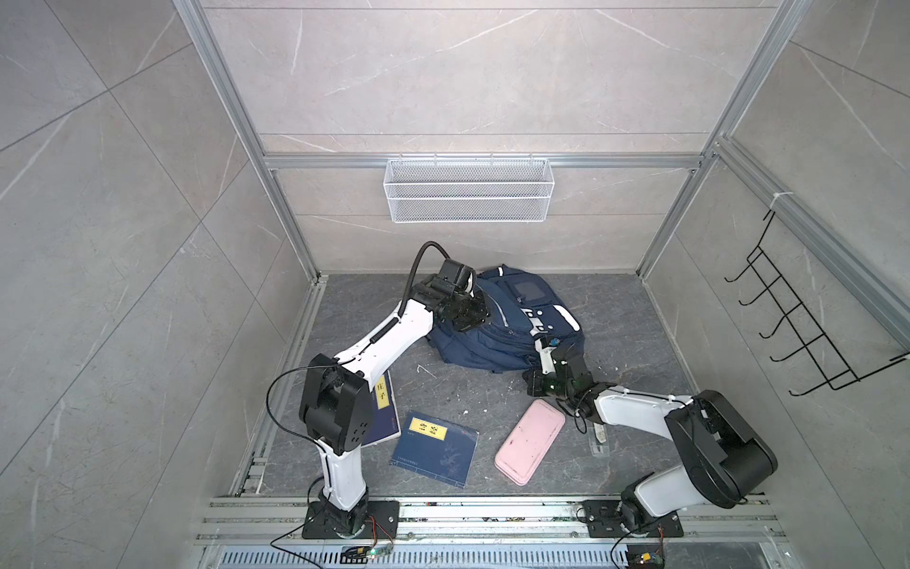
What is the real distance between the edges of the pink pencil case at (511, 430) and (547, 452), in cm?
9.6
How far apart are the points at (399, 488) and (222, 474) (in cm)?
42.4
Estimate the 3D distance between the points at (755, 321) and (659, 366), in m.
0.27
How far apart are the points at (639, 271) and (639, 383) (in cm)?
47.1
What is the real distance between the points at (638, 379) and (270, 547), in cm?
95.0
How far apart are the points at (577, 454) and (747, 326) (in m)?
0.52
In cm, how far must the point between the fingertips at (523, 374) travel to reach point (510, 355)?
8.6
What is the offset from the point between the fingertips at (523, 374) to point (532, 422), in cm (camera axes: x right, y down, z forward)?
1.0, 10.5, -6.9
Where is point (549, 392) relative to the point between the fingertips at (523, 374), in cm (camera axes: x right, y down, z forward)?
3.8, 1.8, -12.0
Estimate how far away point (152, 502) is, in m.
0.63
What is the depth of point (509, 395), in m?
0.94
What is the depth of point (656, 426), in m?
0.54
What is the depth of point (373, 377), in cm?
52.0
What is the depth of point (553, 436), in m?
0.85
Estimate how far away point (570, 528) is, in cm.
74.3
